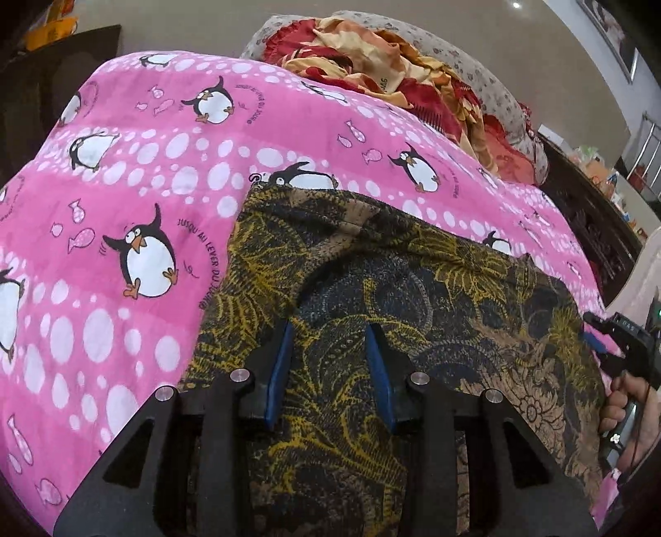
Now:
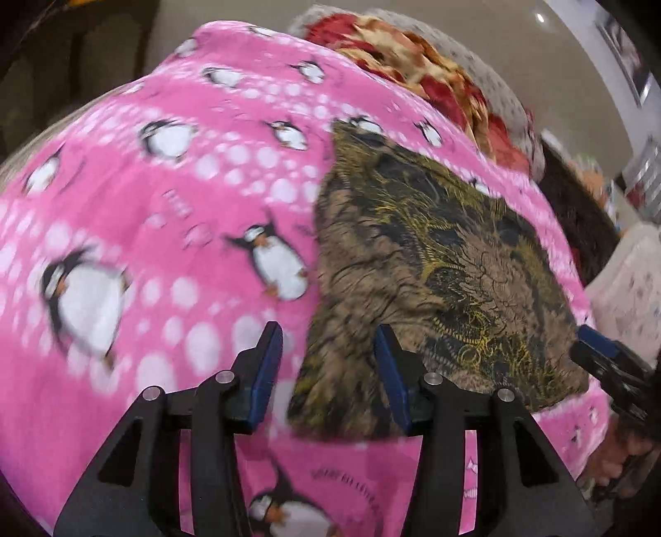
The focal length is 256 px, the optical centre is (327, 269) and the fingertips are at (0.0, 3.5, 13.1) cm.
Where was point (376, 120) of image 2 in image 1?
[324, 167]
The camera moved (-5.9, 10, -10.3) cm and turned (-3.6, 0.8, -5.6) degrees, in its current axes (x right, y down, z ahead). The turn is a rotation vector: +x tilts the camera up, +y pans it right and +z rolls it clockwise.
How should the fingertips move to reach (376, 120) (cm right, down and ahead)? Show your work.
Same point in image 1: (324, 167)
Lens distortion: too large to triangulate
Depth ≈ 27.2 cm
Right of the camera ≈ 6.1 cm
Down from the camera ≈ -18.3 cm
Offset = (right, down, depth) - fingertips = (6.1, -18.3, 27.2) - (0.0, 3.5, 13.1) = (6.1, -21.8, 14.1) cm
Would the fingertips close on that exact spot? no
